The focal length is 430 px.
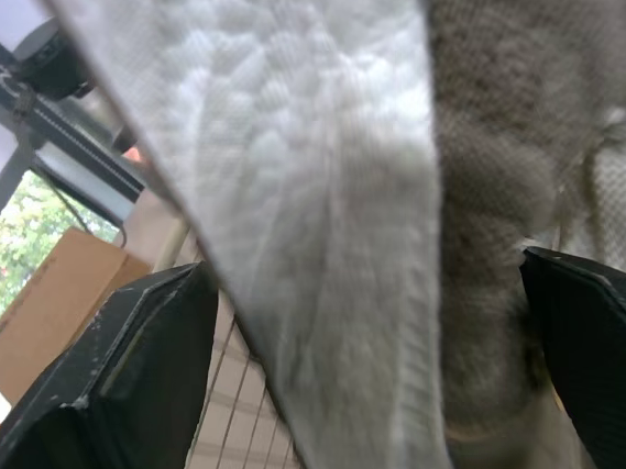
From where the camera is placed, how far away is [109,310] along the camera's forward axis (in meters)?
0.071

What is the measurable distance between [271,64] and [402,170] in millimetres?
29

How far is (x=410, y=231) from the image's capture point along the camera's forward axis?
0.076 m

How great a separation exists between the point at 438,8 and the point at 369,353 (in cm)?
6.0

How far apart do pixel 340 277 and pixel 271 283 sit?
1.3 centimetres

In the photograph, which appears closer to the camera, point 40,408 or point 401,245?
point 40,408

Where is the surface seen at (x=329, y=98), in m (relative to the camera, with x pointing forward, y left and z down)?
(0.076, -0.003, -0.024)

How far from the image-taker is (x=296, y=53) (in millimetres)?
76

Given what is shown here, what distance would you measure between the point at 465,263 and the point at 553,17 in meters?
0.045

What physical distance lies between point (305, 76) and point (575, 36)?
4.8cm

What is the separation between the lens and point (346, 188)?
0.252 ft

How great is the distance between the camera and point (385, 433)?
80 millimetres

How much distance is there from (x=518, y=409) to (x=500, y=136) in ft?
0.182

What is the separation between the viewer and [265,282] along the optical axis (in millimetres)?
80

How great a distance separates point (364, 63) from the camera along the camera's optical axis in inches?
2.88

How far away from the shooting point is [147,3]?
2.87 inches

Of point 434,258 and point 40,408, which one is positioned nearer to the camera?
point 40,408

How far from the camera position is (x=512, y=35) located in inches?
2.88

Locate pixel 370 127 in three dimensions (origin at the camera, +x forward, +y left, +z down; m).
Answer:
(0.074, -0.010, -0.018)

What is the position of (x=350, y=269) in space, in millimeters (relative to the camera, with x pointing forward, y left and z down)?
(78, -7, 6)
